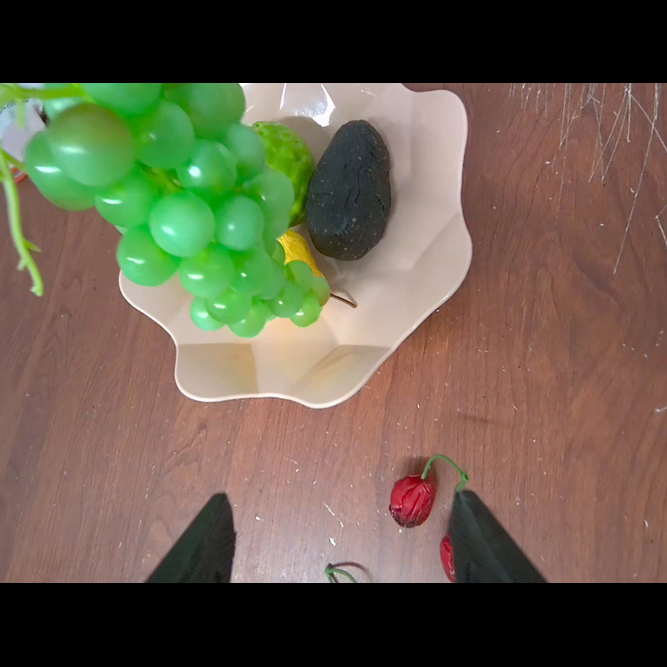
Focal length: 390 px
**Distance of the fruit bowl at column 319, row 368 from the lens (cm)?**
~25.6 centimetres

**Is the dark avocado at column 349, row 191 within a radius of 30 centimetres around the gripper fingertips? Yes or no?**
Yes

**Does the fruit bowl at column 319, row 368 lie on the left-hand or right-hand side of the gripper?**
Left

